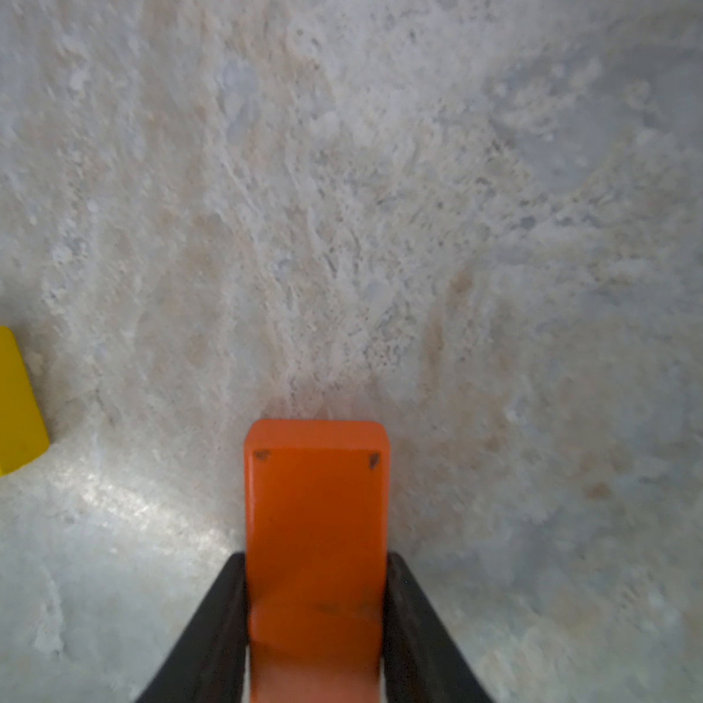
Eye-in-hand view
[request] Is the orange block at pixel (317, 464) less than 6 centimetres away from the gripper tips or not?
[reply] yes
